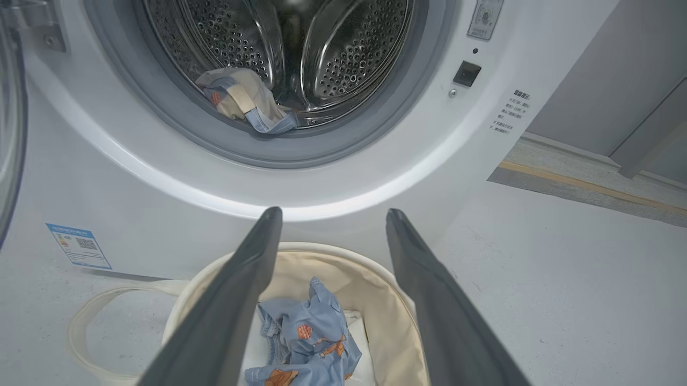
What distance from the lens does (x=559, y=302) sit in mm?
721

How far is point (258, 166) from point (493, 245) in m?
0.80

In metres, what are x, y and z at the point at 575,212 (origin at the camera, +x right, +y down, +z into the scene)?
(1.011, 0.123, 1.117)

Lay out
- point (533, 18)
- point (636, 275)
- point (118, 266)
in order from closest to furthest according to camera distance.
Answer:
point (533, 18) < point (118, 266) < point (636, 275)

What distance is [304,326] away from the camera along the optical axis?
29.3 centimetres

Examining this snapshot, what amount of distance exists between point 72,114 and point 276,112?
0.22 meters

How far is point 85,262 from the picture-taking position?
0.43 m

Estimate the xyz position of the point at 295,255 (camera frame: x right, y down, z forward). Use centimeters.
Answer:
(-7.1, 10.6, 39.2)

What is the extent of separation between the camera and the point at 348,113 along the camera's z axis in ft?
1.10

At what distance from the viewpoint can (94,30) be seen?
0.719 ft

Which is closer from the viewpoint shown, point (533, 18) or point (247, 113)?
point (533, 18)

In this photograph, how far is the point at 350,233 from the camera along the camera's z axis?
402mm

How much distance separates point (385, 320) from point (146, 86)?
1.409ft

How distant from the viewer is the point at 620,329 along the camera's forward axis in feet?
2.28

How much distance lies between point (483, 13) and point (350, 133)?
0.17m

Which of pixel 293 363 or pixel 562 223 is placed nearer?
pixel 293 363

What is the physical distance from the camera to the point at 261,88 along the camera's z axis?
35.5 cm

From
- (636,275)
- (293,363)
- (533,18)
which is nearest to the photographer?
(533,18)

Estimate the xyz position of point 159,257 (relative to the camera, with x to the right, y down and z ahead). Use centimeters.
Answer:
(-30.0, 11.9, 42.0)

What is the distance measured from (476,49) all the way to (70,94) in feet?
1.34

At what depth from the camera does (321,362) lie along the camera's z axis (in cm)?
30.2

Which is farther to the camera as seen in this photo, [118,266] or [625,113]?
[625,113]

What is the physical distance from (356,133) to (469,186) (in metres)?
0.17
